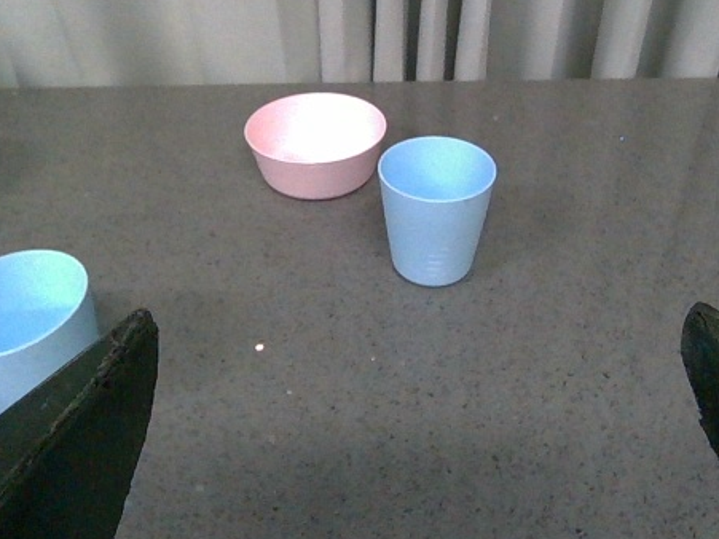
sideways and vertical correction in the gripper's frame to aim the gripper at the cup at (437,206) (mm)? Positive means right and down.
[35, 137]

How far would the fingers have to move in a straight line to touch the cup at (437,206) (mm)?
289

